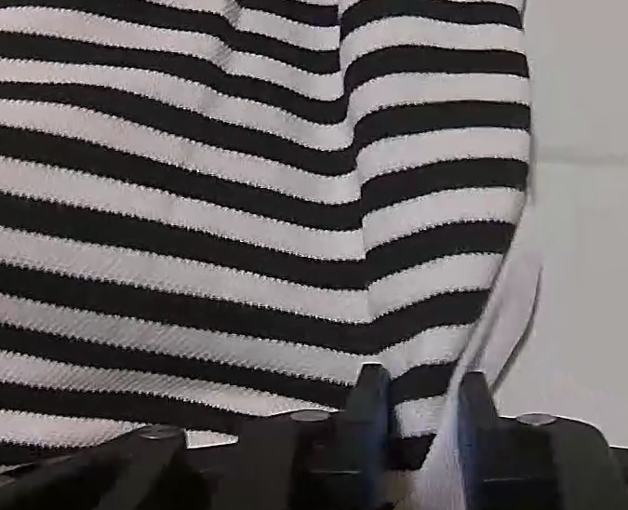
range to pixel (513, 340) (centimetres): 17.6
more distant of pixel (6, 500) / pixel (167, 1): pixel (167, 1)
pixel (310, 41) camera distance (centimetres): 19.7
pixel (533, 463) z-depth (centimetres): 9.2
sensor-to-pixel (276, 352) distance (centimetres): 17.0
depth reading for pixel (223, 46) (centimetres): 18.9
